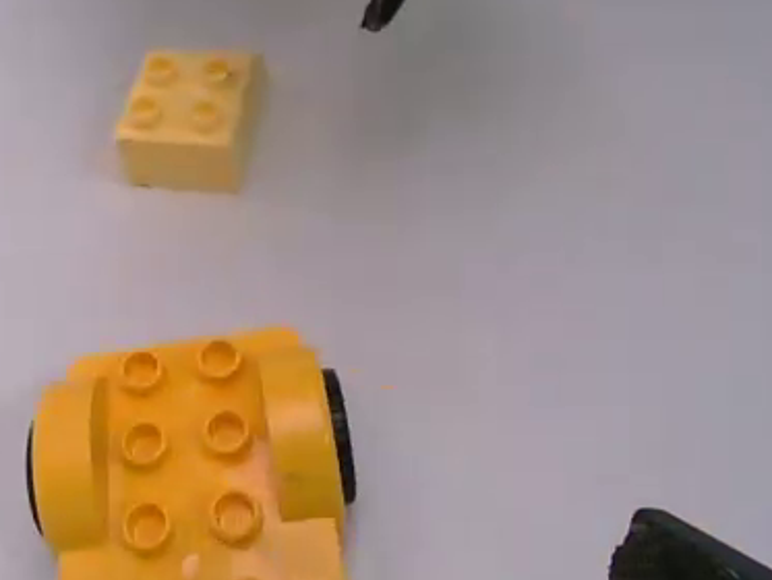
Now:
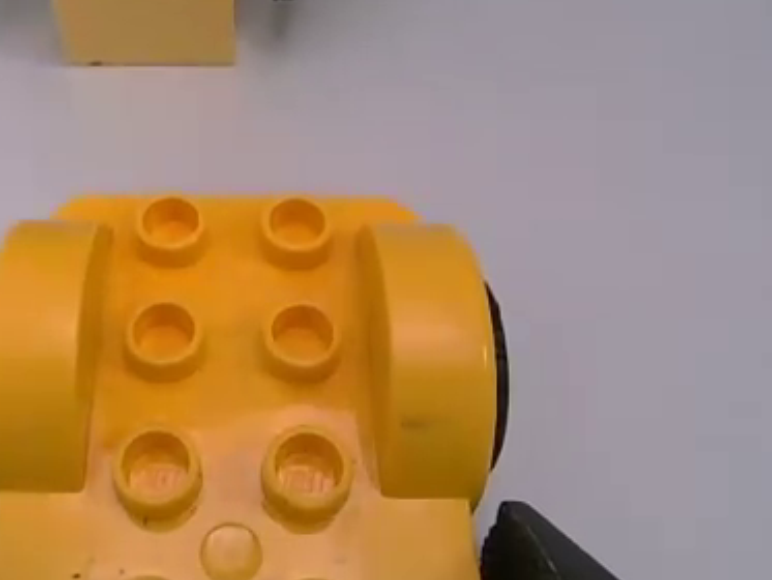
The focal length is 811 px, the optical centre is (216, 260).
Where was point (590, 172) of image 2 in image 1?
[468, 292]
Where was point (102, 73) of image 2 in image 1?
[149, 193]
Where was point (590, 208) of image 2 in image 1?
[459, 318]
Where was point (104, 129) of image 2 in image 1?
[143, 233]
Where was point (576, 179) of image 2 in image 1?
[456, 296]
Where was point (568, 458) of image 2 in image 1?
[390, 485]
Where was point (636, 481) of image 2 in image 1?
[432, 506]
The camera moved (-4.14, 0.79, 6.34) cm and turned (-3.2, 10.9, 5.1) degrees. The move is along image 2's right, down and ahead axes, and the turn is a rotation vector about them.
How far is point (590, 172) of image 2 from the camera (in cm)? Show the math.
Match in image 1: (468, 292)
Lens distortion: small
With the camera's turn undone = (468, 292) rotated by (3.2, -10.9, -5.1) degrees = (306, 231)
Parallax in x = 306 - 590 = -284 px
Pixels from centre = 306 - 216 = 90 px
Depth = (focal length * move right - pixels from centre * move ahead) / parallax = (811 * (-4.14) - 90 * 6.34) / (-284) = (-3357.54 - 570.6) / (-284) = -3928.14 / (-284) = 13.8 cm
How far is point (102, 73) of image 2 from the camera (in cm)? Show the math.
Match in image 1: (149, 193)
Lens distortion: small
With the camera's turn undone = (149, 193) rotated by (3.2, -10.9, -5.1) degrees = (-20, 157)
Parallax in x = -20 - 102 = -122 px
Pixels from centre = -20 - 216 = -236 px
Depth = (focal length * move right - pixels from centre * move ahead) / parallax = (811 * (-4.14) - (-236) * 6.34) / (-122) = (-3357.54 - (-1496.24)) / (-122) = -1861.3 / (-122) = 15.3 cm
